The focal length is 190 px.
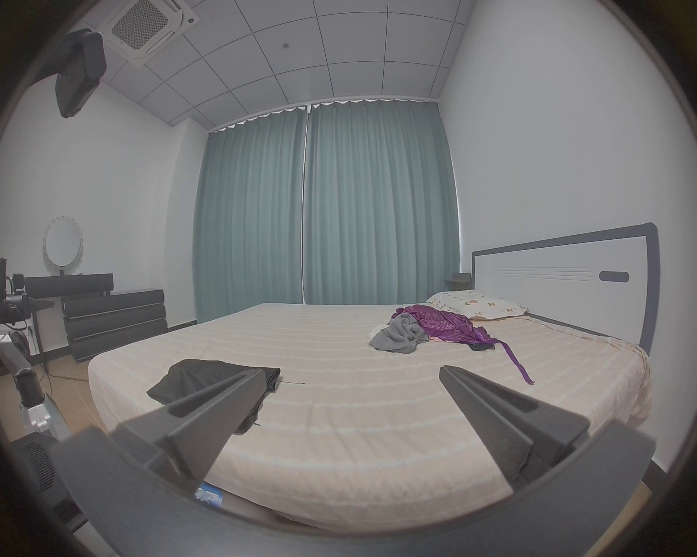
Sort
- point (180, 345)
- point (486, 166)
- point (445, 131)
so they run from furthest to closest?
point (445, 131) > point (486, 166) > point (180, 345)

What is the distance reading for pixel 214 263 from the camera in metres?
2.074

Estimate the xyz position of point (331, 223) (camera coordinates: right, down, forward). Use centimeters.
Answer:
(-16.8, -58.0, 191.8)

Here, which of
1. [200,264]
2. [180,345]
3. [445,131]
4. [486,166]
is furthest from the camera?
[200,264]

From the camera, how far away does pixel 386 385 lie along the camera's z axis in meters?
0.441

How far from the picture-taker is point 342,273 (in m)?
1.939

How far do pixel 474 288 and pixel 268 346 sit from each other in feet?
5.487

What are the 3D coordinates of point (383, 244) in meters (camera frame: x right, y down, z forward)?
(0.361, -0.348, 1.883)

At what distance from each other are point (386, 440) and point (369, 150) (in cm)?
234.2

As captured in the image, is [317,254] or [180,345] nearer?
[180,345]

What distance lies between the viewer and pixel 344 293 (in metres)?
1.948

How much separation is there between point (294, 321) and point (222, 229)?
5.865ft

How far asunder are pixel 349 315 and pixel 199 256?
7.285ft

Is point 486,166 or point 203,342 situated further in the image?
point 486,166

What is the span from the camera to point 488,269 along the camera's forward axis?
4.291 ft

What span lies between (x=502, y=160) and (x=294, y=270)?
2.126 m

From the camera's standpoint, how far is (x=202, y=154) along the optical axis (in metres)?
1.995

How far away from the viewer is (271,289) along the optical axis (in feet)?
6.619

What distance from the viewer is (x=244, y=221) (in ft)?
6.599

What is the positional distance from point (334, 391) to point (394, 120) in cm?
264.5

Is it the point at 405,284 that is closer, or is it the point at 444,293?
the point at 444,293

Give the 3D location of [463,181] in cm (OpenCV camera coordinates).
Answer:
(118.2, -99.7, 162.5)

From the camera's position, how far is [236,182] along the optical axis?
2.007 metres
